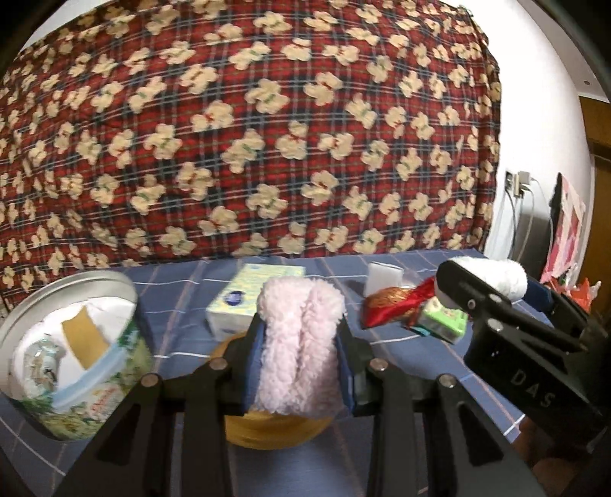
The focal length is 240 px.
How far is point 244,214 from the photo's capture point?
443 millimetres

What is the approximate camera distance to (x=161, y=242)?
42.5 centimetres

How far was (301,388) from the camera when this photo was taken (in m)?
0.090

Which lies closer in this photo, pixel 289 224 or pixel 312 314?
pixel 312 314

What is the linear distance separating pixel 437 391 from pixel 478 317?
40mm

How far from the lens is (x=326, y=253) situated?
1.768 ft

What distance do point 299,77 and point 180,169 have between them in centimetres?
28.5

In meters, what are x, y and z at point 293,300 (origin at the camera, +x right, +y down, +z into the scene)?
(-0.003, 0.019, 0.113)

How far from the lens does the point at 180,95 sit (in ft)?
1.008

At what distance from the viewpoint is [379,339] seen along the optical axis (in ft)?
0.889

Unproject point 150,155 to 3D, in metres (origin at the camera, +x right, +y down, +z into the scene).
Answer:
(-0.277, -0.199, 0.340)

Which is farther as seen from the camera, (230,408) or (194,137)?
(194,137)

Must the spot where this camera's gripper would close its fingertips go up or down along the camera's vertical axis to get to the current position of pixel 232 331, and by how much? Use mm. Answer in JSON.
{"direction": "down", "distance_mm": 44}

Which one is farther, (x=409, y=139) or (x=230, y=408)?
(x=409, y=139)

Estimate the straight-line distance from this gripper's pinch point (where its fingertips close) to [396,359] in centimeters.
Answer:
17.4

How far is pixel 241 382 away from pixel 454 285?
113 millimetres

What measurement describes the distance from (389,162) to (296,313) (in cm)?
49.1

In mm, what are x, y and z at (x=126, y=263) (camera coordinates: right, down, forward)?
(-404, 4, 440)

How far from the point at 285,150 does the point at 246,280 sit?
260 mm

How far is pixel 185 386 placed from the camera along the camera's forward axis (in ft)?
0.226

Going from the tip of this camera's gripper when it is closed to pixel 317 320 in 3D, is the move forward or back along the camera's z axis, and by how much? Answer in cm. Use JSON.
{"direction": "back", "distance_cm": 2.5}

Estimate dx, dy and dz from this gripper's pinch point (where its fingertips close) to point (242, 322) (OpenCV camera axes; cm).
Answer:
(-6.1, 3.1, 11.0)

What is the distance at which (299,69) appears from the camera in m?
0.334

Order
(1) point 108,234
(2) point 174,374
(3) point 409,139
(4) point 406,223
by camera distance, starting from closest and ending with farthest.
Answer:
(2) point 174,374 → (1) point 108,234 → (3) point 409,139 → (4) point 406,223

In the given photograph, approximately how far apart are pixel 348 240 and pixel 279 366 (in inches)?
18.42

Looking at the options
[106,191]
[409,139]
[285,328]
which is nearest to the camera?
[285,328]

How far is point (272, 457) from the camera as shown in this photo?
0.440ft
